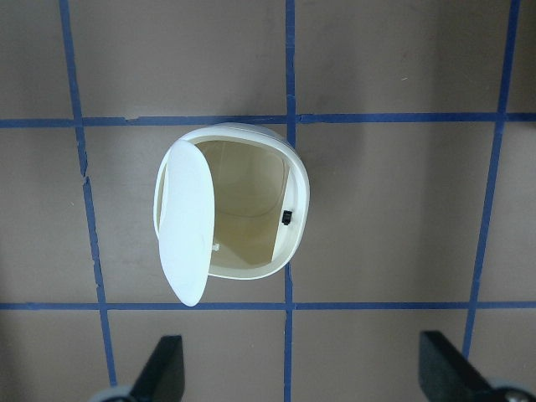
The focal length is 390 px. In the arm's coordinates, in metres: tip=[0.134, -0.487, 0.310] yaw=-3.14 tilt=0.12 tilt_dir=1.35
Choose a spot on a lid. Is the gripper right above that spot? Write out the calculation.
Lid: at (187, 226)
Where the gripper would land: (289, 225)
Gap right in the picture ≈ -0.074 m
Gap up in the picture ≈ 0.017 m
Picture right, in the arm's axes = (cos(yaw), sin(yaw)) = (cos(-3.14), sin(-3.14)) = (-1.000, -0.002)
Picture up, in the arm's axes = (-sin(yaw), cos(yaw)) = (0.002, -1.000)
Move = gap right × picture right + gap up × picture up = -0.074 × (-1.000, -0.002) + 0.017 × (0.002, -1.000) = (0.074, -0.017) m
Target = tip + move = (0.134, -0.487) + (0.074, -0.017) = (0.208, -0.504) m
Distance to move = √(0.074² + (-0.017)²) = 0.076 m
Lined up (within 0.02 m)? 0.076 ≥ 0.02, so no
